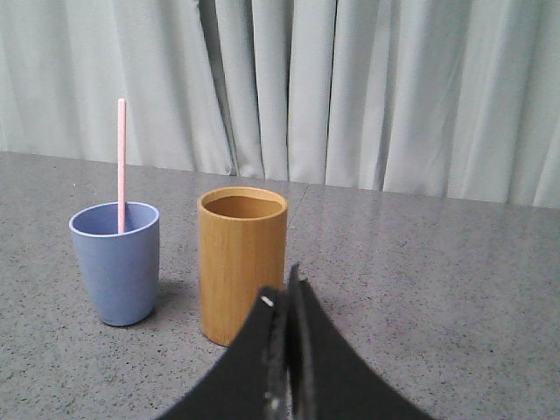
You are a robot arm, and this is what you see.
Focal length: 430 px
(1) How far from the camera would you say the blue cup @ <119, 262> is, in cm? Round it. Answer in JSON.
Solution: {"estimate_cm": 38}
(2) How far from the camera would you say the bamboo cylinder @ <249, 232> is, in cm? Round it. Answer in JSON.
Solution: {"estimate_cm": 35}
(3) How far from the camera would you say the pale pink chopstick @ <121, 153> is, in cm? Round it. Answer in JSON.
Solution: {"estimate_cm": 41}
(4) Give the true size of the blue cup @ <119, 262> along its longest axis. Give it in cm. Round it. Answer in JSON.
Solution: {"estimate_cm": 12}
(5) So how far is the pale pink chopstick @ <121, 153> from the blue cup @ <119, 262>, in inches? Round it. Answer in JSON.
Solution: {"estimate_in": 4}
